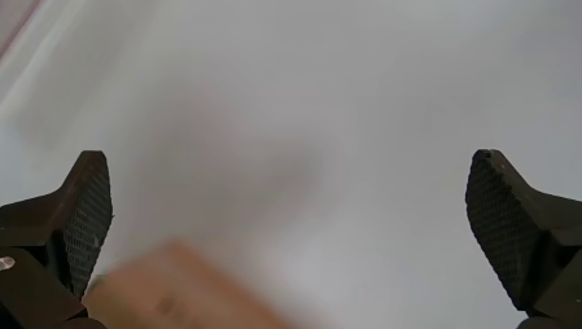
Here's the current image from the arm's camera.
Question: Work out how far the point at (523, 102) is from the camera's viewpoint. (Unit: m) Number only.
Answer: 0.482

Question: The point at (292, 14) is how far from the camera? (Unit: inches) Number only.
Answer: 18.5

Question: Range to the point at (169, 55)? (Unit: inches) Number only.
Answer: 17.9

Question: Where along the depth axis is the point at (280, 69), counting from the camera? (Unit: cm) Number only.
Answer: 46.4

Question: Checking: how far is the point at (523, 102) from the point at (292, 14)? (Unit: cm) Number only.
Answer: 20.5

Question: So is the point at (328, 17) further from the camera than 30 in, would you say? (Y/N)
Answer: N.

